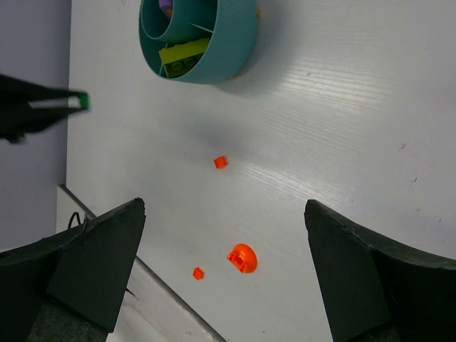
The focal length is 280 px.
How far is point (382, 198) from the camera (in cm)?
30.2
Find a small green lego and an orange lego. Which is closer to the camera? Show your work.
Small green lego: pixel (181, 57), depth ≈ 33.6 cm
Orange lego: pixel (243, 256), depth ≈ 42.5 cm
Comparison: 33.6 < 42.5
Closer: small green lego
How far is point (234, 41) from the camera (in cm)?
33.5
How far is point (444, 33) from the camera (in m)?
0.253
